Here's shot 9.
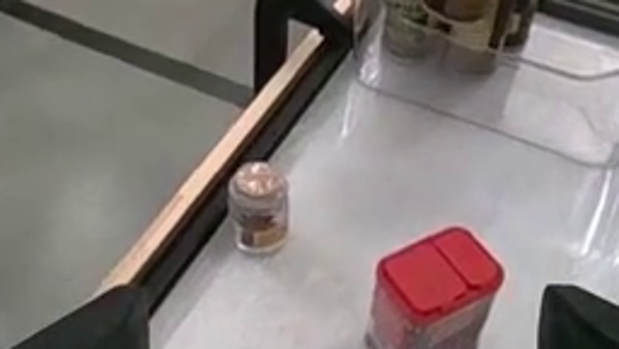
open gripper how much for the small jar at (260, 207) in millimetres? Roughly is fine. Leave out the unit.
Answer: 41
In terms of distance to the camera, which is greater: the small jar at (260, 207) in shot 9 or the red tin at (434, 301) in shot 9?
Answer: small jar
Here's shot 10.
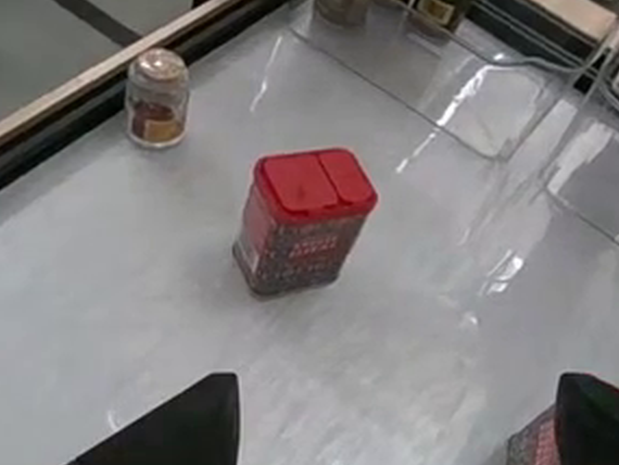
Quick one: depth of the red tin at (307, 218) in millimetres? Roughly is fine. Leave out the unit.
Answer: 392
